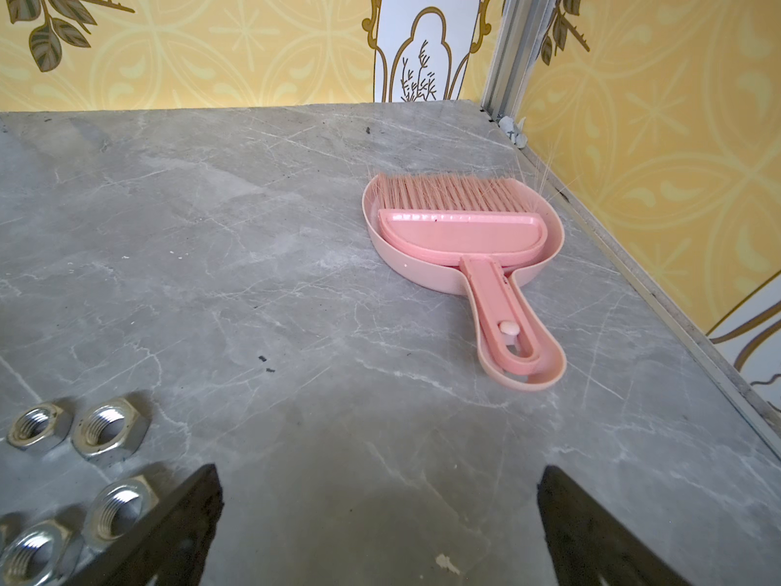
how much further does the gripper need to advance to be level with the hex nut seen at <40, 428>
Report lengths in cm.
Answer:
Something like 4.8 cm.
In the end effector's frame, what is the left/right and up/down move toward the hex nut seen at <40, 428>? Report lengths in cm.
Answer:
Go 15.8 cm to the left and 3.3 cm down.
